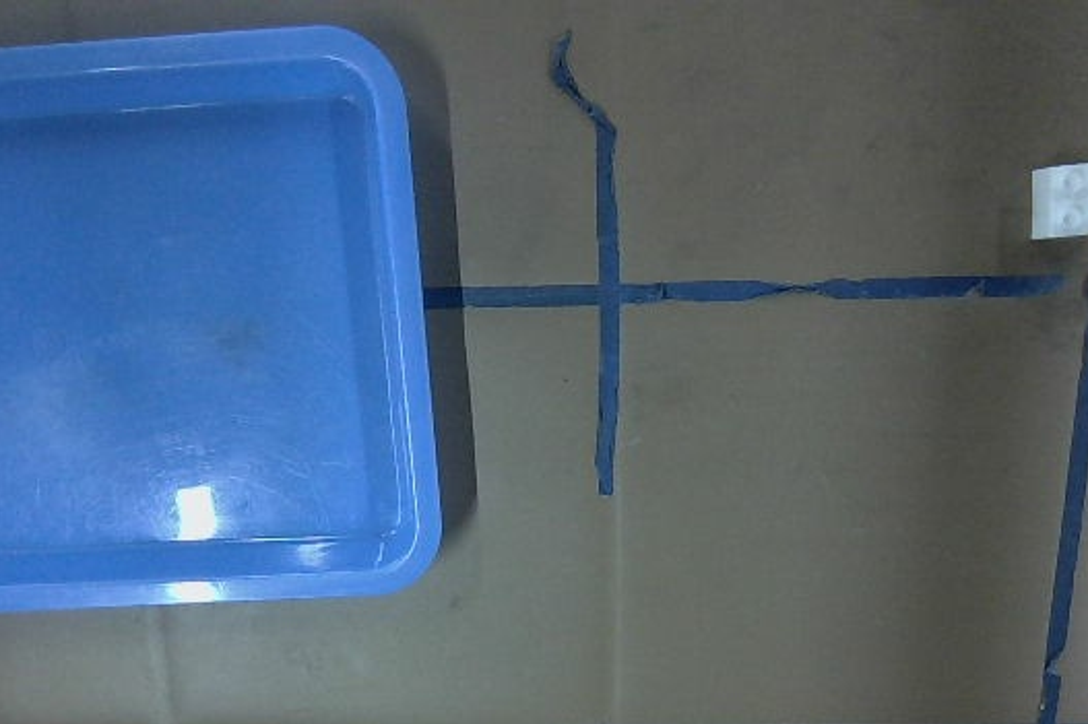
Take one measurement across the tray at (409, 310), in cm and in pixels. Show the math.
Actual size ≈ 26.5 cm
Edges: (139, 39), (165, 603)
Size in the image = √((165 − 139)² + (603 − 39)²) = 565 px
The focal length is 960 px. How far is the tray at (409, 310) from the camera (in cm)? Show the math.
Distance = focal length × actual size ÷ size in the image = 960 × 26.5 ÷ 565 = 45.0 cm
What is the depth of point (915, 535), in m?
0.50
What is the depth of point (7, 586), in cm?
49.2
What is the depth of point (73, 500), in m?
0.51
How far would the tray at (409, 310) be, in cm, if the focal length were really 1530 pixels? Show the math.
Distance = focal length × actual size ÷ size in the image = 1530 × 26.5 ÷ 565 = 71.8 cm
